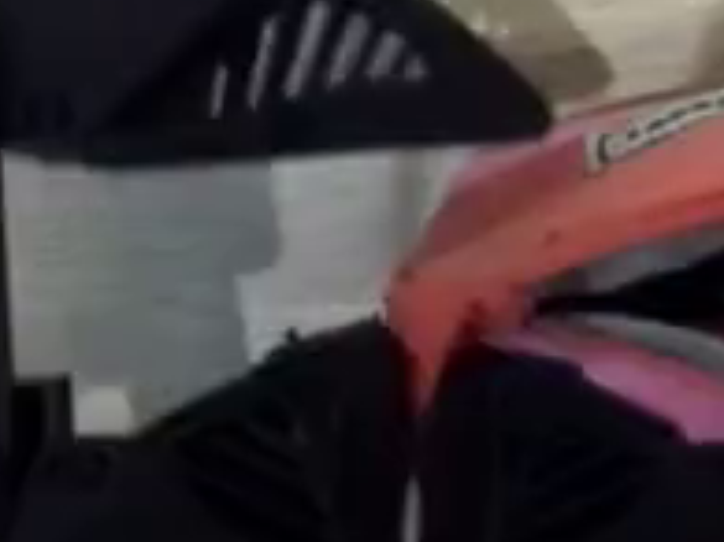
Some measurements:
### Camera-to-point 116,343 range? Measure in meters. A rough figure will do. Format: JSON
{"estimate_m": 0.35}

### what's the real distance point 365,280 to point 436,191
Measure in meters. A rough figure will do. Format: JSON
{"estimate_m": 0.03}

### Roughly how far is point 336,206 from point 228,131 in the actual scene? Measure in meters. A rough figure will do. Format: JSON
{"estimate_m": 0.09}

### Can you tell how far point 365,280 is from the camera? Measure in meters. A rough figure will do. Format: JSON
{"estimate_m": 0.33}

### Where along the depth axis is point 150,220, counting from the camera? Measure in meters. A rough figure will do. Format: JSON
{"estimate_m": 0.34}

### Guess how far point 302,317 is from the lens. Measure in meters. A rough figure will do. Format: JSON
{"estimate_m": 0.33}

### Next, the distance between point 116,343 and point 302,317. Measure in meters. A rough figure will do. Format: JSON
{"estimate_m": 0.05}

